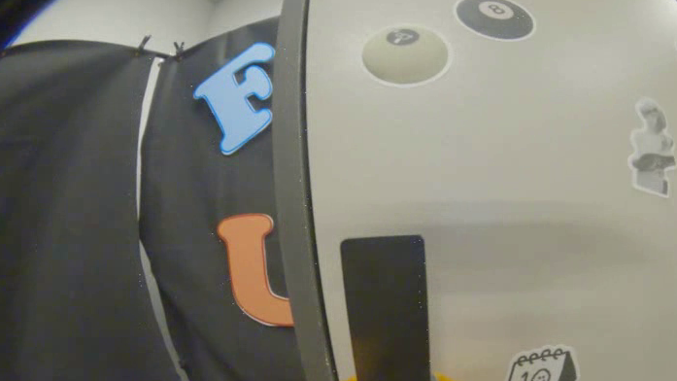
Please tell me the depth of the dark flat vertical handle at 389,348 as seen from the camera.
Roughly 9.8 cm
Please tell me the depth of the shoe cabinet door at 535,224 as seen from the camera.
Roughly 12.0 cm
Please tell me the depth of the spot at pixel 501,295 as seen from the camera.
Roughly 11.9 cm
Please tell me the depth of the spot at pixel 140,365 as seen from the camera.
Roughly 60.8 cm
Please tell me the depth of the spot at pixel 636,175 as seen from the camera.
Roughly 10.7 cm
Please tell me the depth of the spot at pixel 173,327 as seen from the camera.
Roughly 73.6 cm
